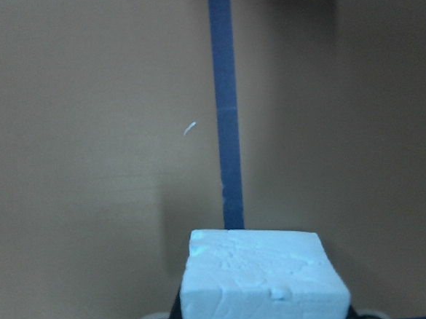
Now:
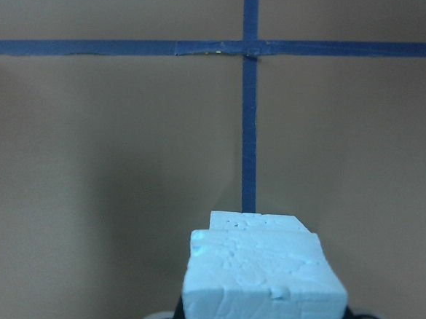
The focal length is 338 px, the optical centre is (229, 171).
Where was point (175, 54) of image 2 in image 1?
out of view
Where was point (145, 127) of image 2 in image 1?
out of view
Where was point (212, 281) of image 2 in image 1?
moved
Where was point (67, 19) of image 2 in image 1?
out of view
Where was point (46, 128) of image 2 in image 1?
out of view
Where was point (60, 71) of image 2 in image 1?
out of view
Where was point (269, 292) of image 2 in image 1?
moved
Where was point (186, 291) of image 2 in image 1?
moved
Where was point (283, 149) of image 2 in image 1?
out of view
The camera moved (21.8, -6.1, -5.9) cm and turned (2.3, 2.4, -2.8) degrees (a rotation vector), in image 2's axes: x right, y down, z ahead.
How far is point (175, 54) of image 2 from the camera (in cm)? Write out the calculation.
Same point in image 1: out of view, so can't triangulate
Estimated depth ≈ 22.2 cm
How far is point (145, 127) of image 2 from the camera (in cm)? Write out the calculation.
Same point in image 1: out of view, so can't triangulate
Estimated depth ≈ 22.7 cm
